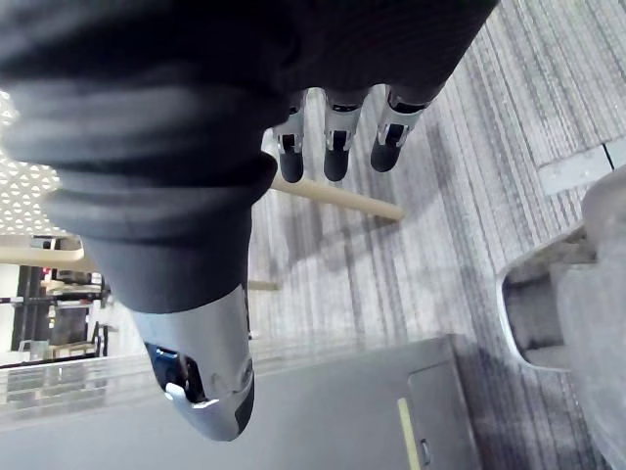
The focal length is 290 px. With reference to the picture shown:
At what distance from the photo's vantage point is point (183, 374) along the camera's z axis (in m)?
0.059

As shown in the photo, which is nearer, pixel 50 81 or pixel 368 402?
pixel 50 81

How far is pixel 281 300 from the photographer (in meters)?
0.748

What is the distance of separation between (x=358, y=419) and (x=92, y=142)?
0.279 metres

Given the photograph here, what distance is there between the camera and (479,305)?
38.0cm

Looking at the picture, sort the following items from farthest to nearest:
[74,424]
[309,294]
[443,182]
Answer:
[309,294], [443,182], [74,424]

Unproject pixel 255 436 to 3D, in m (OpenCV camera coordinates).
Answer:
(-0.032, 0.127, 0.199)

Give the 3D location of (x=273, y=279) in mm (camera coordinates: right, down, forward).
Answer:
(-80, 85, 780)

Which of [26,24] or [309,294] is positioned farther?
[309,294]

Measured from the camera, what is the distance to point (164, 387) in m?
0.061

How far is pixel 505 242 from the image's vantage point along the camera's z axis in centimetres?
36.1

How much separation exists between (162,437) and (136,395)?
0.032m

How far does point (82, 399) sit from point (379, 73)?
231 mm

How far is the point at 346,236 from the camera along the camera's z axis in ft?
1.910

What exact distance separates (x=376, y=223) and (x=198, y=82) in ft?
1.668

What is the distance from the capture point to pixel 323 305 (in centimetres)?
62.1

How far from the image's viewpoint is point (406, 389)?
303mm

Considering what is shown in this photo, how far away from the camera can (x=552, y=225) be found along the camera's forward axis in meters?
0.324

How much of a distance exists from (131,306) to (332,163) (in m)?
0.132

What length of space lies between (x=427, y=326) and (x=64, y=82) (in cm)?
47.1

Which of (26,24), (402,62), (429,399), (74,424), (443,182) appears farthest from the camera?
(443,182)

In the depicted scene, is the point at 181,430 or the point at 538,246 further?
the point at 538,246

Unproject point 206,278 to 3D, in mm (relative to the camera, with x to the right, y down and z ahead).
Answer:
(-17, 6, 52)
